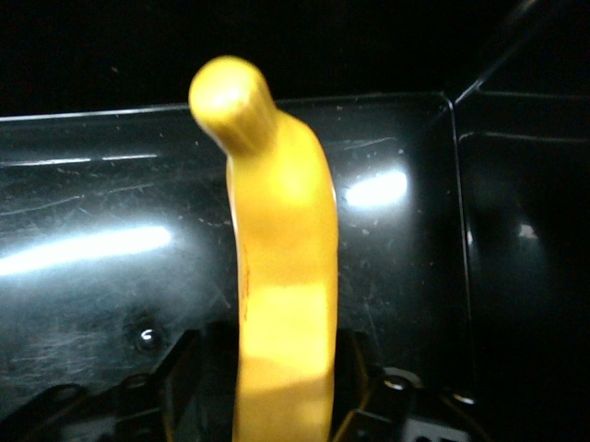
Need to know if the banana at [281, 258] is further from the camera than the surface at [548, 382]. True or false? false
Distance of the surface at [373, 288] from the lens? In centimetres, please. Round it. Number only. 16
What is the distance between the camera and the surface at [501, 373]? In centimetres, please. Round it. Number only. 16
Can you estimate how far the banana at [281, 258] is from the glossy box floor at [93, 276]? In centimetres, please. Round it. Number only. 10
What is the depth value of the glossy box floor at [93, 276]? In centimetres, please. Round it. Number only. 16
For the surface at [494, 56] and the surface at [81, 407], whose distance to the camera is larger? surface at [494, 56]
Tell me if the surface at [329, 32] is nearer to the camera than 17 cm. True or false? true
Kindly provide the distance between the surface at [548, 382] and the surface at [329, 32]. In centimetres, please. Round it. Number only. 16
